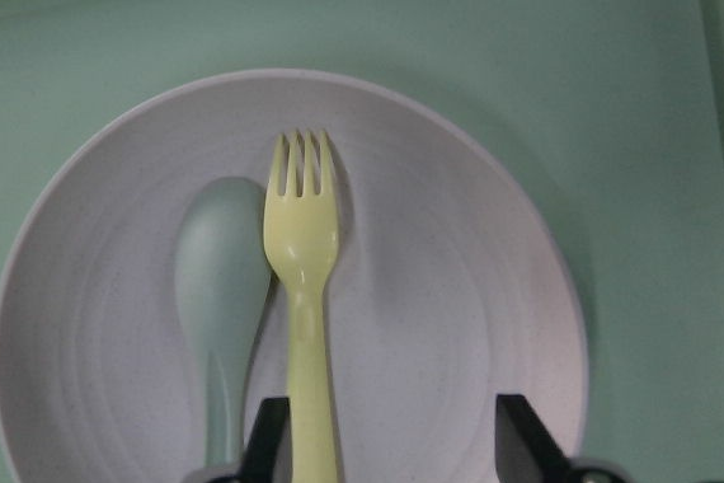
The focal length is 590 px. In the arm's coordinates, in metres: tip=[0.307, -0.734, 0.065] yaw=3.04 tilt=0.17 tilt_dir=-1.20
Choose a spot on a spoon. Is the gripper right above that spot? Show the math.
Spoon: pixel (222, 270)
Spot straight below the gripper: (394, 382)
Offset right in the picture ≈ -0.057 m
Offset up in the picture ≈ 0.042 m
Picture right, in the arm's axes = (cos(yaw), sin(yaw)) = (cos(3.04), sin(3.04)) = (-0.995, 0.101)
Picture up, in the arm's axes = (-sin(yaw), cos(yaw)) = (-0.101, -0.995)
Move = offset right · picture right + offset up · picture up = -0.057 · (-0.995, 0.101) + 0.042 · (-0.101, -0.995) = (0.052, -0.048) m
Target = tip + move = (0.307, -0.734) + (0.052, -0.048) = (0.359, -0.782) m
Length of the move = √(0.052² + (-0.048)²) = 0.071 m
Lined up (within 0.02 m)? 0.071 ≥ 0.02, so no
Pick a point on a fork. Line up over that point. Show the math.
Fork: pixel (301, 238)
Spot straight below the gripper: (394, 382)
Offset right in the picture ≈ -0.029 m
Offset up in the picture ≈ 0.052 m
Picture right, in the arm's axes = (cos(yaw), sin(yaw)) = (cos(3.04), sin(3.04)) = (-0.995, 0.101)
Picture up, in the arm's axes = (-sin(yaw), cos(yaw)) = (-0.101, -0.995)
Move = offset right · picture right + offset up · picture up = -0.029 · (-0.995, 0.101) + 0.052 · (-0.101, -0.995) = (0.024, -0.055) m
Target = tip + move = (0.307, -0.734) + (0.024, -0.055) = (0.331, -0.789) m
Length of the move = √(0.024² + (-0.055)²) = 0.060 m
Lined up before moving (within 0.02 m)? 0.060 ≥ 0.02, so no
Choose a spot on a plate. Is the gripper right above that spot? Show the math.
Plate: pixel (454, 309)
Spot straight below the gripper: (394, 382)
Offset right in the picture ≈ 0.023 m
Offset up in the picture ≈ 0.025 m
Picture right, in the arm's axes = (cos(yaw), sin(yaw)) = (cos(3.04), sin(3.04)) = (-0.995, 0.101)
Picture up, in the arm's axes = (-sin(yaw), cos(yaw)) = (-0.101, -0.995)
Move = offset right · picture right + offset up · picture up = 0.023 · (-0.995, 0.101) + 0.025 · (-0.101, -0.995) = (-0.025, -0.023) m
Target = tip + move = (0.307, -0.734) + (-0.025, -0.023) = (0.282, -0.757) m
Length of the move = √((-0.025)² + (-0.023)²) = 0.034 m
Lined up (within 0.02 m)? 0.034 ≥ 0.02, so no
